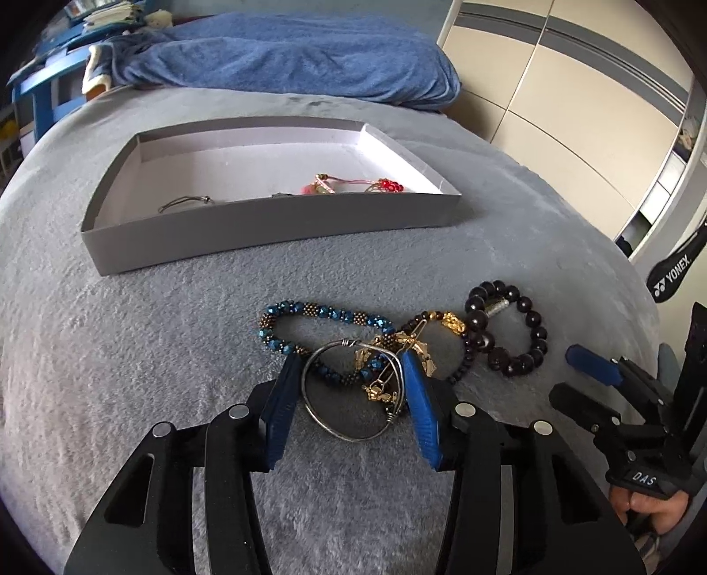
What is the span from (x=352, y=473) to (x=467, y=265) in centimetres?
18.1

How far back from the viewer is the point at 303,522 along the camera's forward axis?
0.074 metres

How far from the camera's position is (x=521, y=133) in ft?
3.486

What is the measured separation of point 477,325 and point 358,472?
0.109 metres

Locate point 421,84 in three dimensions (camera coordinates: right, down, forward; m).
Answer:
(0.239, -0.726, 0.731)

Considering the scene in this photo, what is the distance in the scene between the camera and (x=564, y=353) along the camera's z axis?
0.563ft

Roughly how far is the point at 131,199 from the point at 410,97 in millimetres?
944

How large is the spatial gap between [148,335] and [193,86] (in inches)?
34.03

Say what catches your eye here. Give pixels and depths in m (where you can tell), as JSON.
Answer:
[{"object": "bed", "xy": [177, 332], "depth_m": 0.113}, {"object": "silver bangle", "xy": [354, 392]}]

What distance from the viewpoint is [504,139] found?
3.837 feet

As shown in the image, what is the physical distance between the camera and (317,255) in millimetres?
173

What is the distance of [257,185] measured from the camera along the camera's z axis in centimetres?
21.1

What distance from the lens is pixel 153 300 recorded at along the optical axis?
119 millimetres

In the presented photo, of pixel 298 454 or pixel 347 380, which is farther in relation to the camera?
pixel 347 380

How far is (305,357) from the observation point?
12.4 cm

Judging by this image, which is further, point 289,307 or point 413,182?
point 413,182

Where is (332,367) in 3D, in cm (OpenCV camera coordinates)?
(-1.0, 3.5, 12.4)

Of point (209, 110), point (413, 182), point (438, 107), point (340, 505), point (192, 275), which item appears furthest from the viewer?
point (438, 107)
